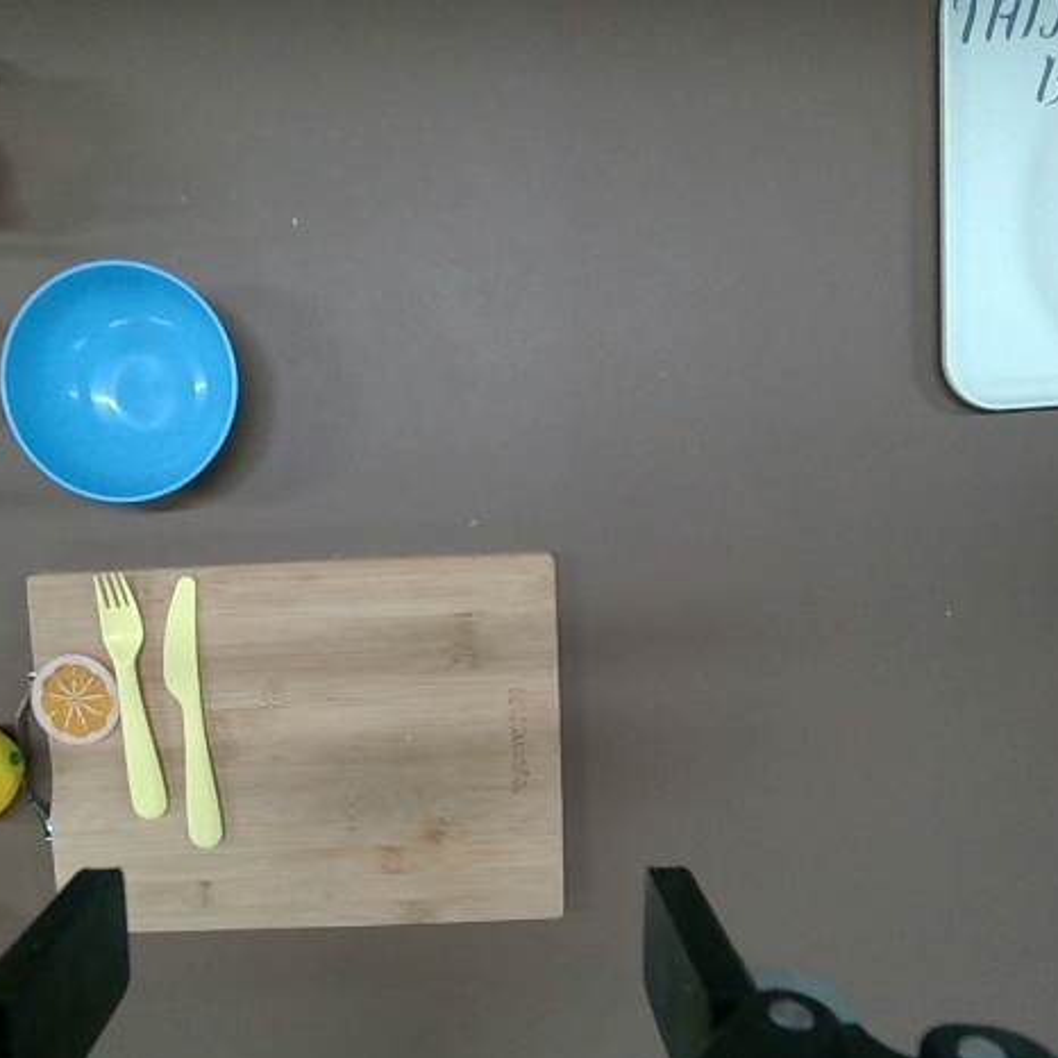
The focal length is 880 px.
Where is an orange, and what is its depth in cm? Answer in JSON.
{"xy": [76, 691], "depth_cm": 55.0}
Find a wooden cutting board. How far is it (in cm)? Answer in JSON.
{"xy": [382, 691], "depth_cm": 55.2}
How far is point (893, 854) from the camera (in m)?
0.58
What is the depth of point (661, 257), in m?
0.54
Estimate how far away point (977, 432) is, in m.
0.55
